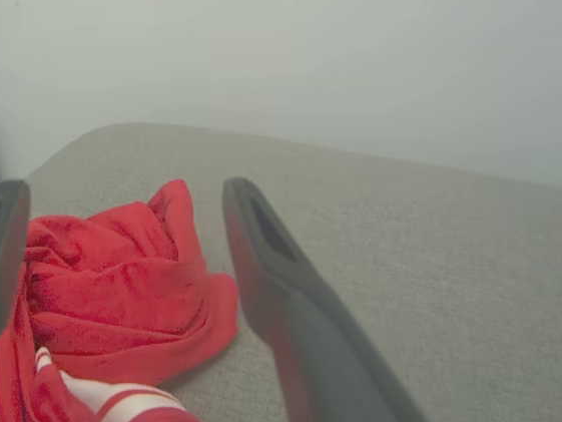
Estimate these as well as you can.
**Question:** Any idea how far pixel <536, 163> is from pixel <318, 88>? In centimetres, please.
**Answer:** roughly 27.2cm

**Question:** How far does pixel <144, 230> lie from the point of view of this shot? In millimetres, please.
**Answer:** roughly 276mm

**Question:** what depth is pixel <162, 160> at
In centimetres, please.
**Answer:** roughly 46.4cm

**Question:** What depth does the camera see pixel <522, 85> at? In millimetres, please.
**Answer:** roughly 635mm

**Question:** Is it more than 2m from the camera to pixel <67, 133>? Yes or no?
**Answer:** no

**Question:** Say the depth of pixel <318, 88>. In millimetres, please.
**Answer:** roughly 669mm

